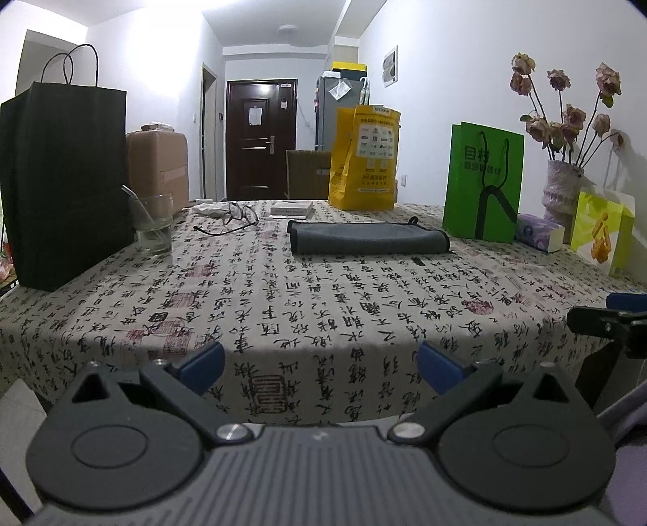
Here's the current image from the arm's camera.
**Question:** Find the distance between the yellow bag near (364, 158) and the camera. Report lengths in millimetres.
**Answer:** about 787 mm

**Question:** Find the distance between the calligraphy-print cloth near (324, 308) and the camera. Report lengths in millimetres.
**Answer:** about 341 mm

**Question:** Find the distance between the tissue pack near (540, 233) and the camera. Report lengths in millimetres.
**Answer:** about 589 mm

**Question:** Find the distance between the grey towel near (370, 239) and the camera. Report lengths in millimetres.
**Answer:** about 515 mm

